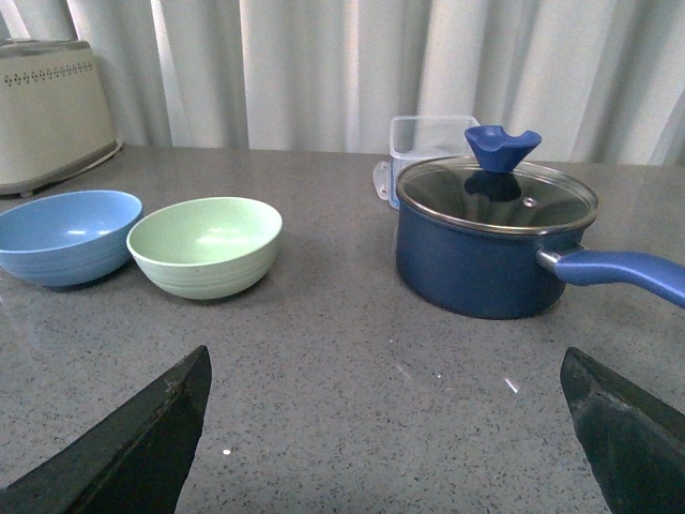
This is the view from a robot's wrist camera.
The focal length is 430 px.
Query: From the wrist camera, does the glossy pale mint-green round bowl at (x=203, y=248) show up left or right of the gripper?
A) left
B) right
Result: A
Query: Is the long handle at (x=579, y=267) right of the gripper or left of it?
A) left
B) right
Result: B
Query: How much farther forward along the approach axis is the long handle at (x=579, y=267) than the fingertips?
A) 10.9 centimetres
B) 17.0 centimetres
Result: B
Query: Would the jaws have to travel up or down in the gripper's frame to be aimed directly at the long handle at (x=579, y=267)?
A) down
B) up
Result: A
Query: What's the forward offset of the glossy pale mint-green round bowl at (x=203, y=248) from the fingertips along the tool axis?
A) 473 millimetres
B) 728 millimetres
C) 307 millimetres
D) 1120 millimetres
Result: C
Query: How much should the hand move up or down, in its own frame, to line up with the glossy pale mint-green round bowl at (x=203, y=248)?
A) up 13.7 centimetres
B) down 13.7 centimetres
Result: B
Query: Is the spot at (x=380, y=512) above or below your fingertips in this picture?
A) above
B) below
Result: B
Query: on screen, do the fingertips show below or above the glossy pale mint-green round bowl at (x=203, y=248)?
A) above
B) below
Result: B
